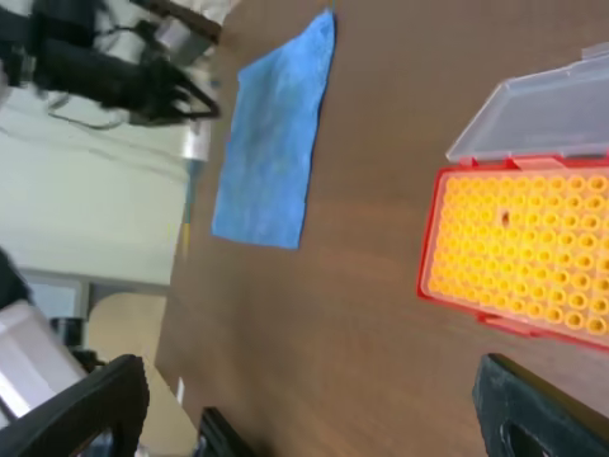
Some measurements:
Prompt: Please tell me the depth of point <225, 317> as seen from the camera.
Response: 25.7 in

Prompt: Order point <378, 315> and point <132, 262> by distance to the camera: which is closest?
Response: Point <378, 315>

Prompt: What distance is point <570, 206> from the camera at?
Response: 7.8 in

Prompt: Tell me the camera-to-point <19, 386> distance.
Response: 13.6 in

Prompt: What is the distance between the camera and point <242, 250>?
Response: 25.2 in

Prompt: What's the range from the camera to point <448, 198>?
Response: 10.2 in

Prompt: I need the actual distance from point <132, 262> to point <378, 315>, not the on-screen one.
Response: 54.7 in

